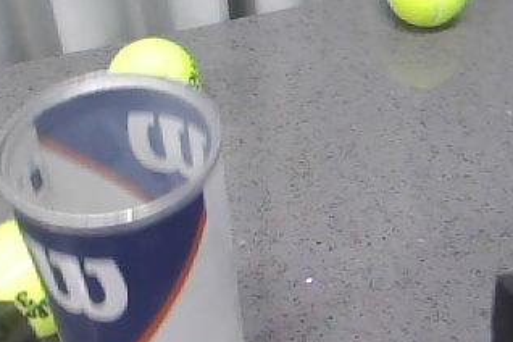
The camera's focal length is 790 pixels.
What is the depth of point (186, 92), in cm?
27.5
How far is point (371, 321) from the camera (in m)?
0.451
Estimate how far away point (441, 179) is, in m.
0.533
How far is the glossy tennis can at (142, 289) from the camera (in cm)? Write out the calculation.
Physical size: about 6.5 cm
Edge pixels: (50, 301), (234, 279)
Size in pixels = sqrt((234 - 50)^2 + (301 - 279)^2) = 185 px
Distance = focal length * physical size / size in pixels = 790 * 6.5 / 185 = 27.8 cm
